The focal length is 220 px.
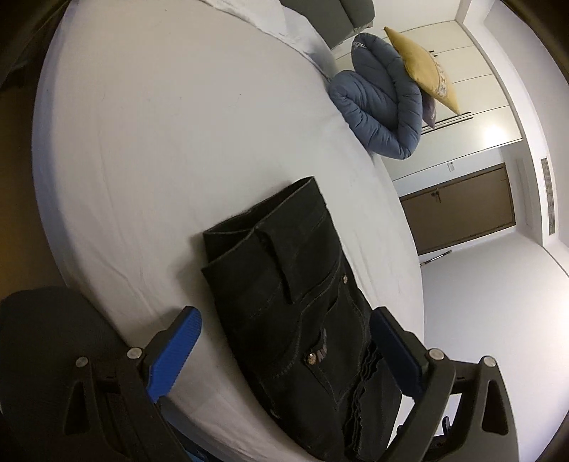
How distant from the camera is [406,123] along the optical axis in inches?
24.60

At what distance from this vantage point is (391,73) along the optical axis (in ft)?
1.92

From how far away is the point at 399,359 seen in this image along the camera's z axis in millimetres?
79

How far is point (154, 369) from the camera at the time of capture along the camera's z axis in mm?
60
